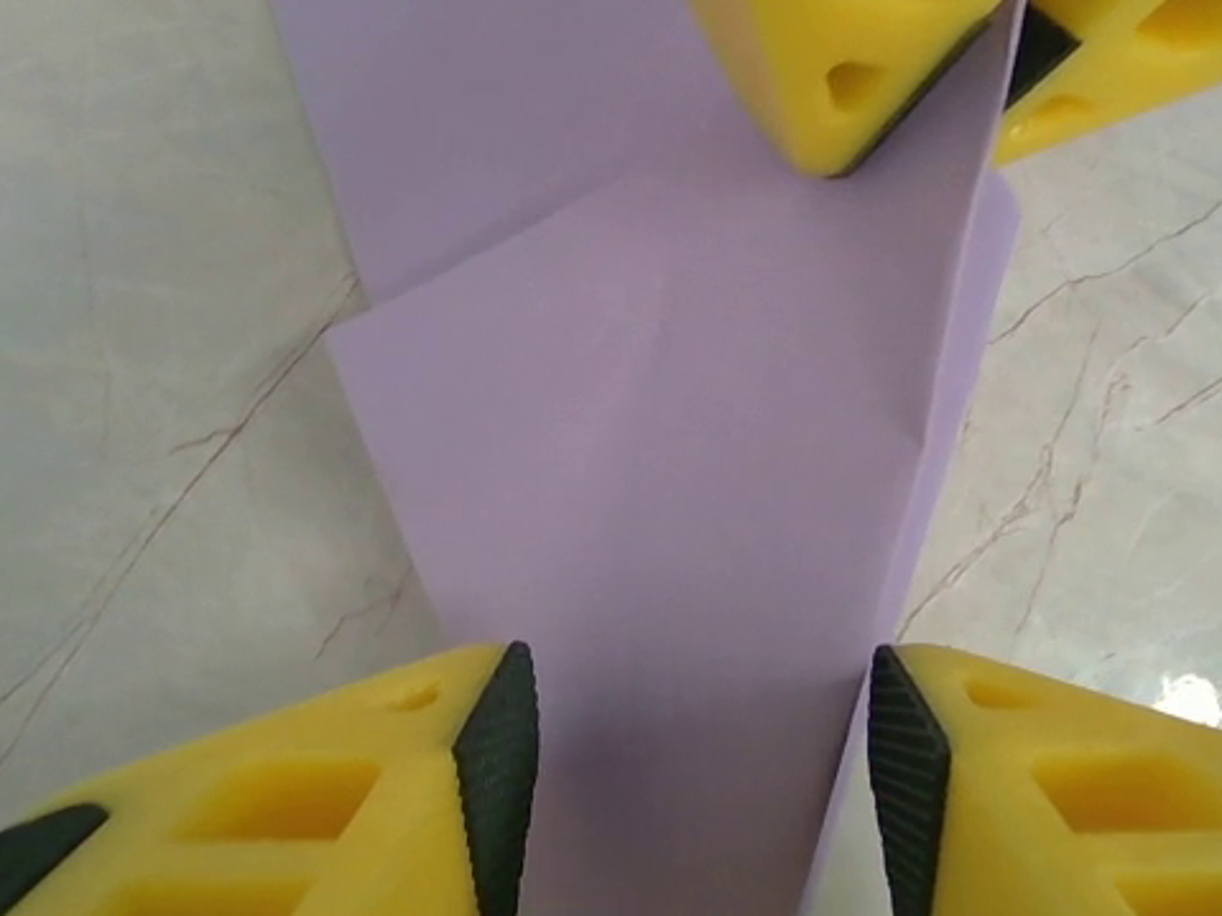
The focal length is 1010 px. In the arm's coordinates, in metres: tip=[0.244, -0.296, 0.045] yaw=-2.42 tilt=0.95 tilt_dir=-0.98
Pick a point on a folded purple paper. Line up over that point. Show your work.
Folded purple paper: pixel (656, 394)
Going straight down, the gripper lands at: (666, 723)
Offset right in the image ≈ -0.002 m
Offset up in the image ≈ 0.037 m
Image right, in the arm's axes = (cos(yaw), sin(yaw)) = (cos(-2.42), sin(-2.42)) = (-0.751, -0.661)
Image up, in the arm's axes = (-sin(yaw), cos(yaw)) = (0.661, -0.751)
Move = offset right × image right + offset up × image up = -0.002 × (-0.751, -0.661) + 0.037 × (0.661, -0.751) = (0.026, -0.026) m
Goal = tip + move = (0.244, -0.296) + (0.026, -0.026) = (0.270, -0.322) m
Distance to move = √(0.026² + (-0.026)²) = 0.037 m
Lined up before the move (within 0.02 m)? 0.037 ≥ 0.02, so no
